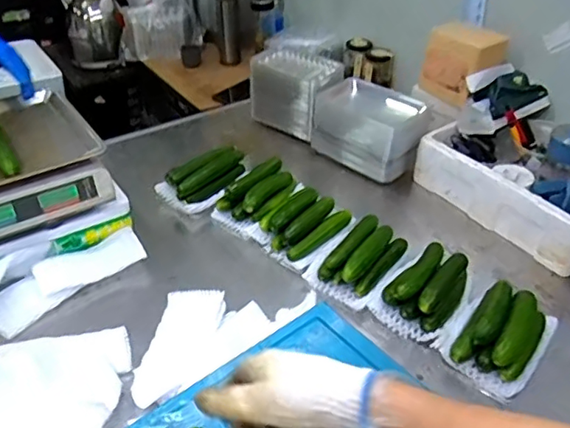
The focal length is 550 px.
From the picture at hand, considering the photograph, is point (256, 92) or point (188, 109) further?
point (188, 109)

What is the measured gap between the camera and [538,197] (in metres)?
0.882

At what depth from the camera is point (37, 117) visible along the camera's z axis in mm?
878

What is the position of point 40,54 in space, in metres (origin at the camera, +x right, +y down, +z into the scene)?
(-0.756, -0.491, 1.654)

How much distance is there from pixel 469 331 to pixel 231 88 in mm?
1246

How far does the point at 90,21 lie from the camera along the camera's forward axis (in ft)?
5.812

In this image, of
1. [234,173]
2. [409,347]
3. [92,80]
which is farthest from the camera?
[92,80]

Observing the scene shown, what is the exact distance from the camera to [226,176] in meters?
1.029

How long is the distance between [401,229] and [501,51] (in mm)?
384

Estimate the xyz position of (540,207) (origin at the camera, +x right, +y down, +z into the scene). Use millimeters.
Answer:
(398, -10, 880)

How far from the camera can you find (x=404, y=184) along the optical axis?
1097 millimetres

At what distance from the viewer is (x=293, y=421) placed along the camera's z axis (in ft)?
1.289

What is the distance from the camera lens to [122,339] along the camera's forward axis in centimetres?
74.1

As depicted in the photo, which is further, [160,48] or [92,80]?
[92,80]

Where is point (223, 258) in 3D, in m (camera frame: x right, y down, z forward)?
(-0.104, 0.075, 0.914)

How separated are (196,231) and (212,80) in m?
0.949

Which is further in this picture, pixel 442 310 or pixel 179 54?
pixel 179 54

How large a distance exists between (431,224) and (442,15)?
0.619m

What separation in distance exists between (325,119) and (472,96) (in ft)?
0.899

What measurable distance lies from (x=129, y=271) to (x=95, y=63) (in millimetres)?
1195

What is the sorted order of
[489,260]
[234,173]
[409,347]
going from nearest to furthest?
[409,347] → [489,260] → [234,173]

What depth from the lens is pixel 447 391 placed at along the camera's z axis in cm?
72.4

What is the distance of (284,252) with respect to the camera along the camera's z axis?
2.874 ft
